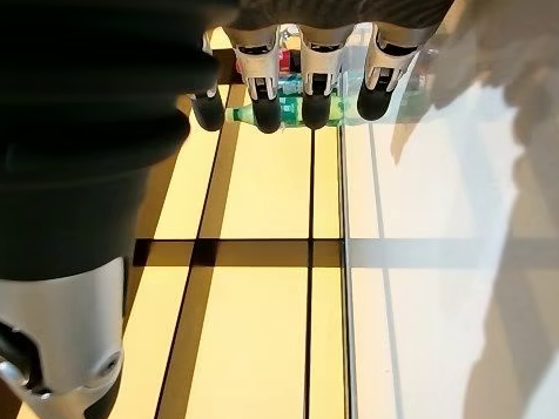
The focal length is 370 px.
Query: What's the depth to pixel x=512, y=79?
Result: 16.6 cm
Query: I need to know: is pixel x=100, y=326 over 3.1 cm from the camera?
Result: yes
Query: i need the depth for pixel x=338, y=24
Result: 9.9 cm
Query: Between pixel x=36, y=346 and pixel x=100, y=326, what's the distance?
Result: 1.2 cm
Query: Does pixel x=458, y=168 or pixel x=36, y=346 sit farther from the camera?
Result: pixel x=458, y=168
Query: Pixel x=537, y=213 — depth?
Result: 14.3 cm
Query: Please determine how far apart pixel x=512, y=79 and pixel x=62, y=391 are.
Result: 19.6 cm
